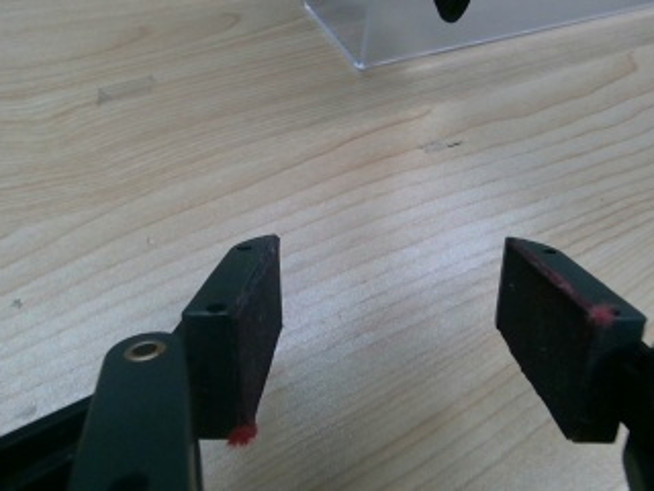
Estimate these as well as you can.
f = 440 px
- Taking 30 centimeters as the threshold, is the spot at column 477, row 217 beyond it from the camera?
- No
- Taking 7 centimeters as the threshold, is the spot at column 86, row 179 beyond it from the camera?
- Yes
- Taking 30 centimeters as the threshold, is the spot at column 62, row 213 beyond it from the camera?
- No
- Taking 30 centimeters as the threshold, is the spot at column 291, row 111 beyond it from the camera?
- No
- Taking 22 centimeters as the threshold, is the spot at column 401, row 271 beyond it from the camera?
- No
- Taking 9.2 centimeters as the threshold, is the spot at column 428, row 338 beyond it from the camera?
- Yes
